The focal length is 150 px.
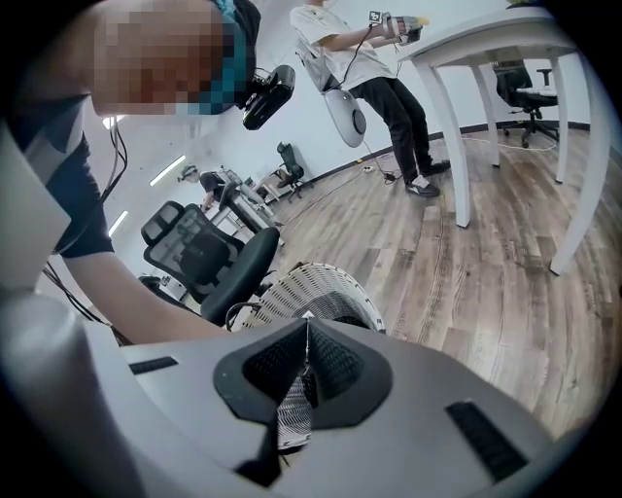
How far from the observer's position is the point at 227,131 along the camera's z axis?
3.078 m

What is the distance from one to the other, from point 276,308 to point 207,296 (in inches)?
25.35

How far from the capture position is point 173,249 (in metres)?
0.778

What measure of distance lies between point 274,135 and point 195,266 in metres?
3.107

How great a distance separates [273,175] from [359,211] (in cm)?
272.8

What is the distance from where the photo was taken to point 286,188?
155.86 inches

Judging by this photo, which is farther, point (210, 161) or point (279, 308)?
point (210, 161)

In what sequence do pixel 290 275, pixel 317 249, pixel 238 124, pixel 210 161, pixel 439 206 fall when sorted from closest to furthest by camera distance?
pixel 290 275 < pixel 439 206 < pixel 317 249 < pixel 238 124 < pixel 210 161

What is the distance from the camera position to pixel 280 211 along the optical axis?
10.322 ft

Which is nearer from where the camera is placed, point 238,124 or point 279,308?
point 279,308

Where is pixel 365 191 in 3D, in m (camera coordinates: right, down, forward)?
(0.576, -0.591, 1.426)

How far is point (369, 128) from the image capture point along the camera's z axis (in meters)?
1.724

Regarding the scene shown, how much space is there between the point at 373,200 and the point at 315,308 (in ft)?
3.544

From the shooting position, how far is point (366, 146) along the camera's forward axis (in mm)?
1968

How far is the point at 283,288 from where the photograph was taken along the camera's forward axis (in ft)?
1.494

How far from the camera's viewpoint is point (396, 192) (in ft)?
3.565

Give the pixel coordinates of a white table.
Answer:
[486,58]

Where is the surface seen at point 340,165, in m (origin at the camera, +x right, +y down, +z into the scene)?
(0.559, -1.527, 2.508)
